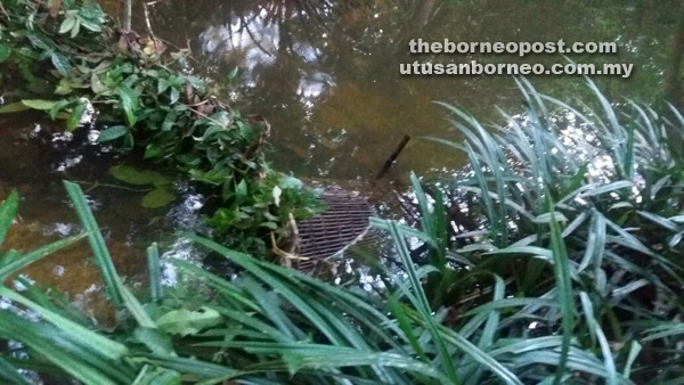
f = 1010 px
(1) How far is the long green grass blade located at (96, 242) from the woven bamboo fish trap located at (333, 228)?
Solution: 134 centimeters
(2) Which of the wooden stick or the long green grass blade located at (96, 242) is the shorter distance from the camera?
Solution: The long green grass blade
